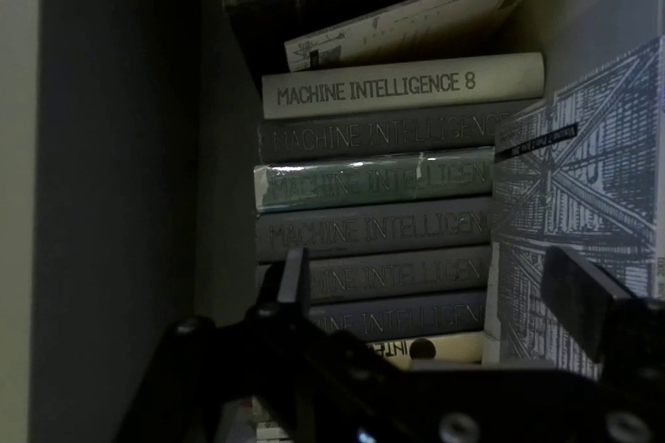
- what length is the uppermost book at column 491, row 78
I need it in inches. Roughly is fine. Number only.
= 10
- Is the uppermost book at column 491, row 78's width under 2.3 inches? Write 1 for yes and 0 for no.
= 1
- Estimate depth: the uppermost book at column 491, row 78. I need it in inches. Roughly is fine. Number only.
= 15
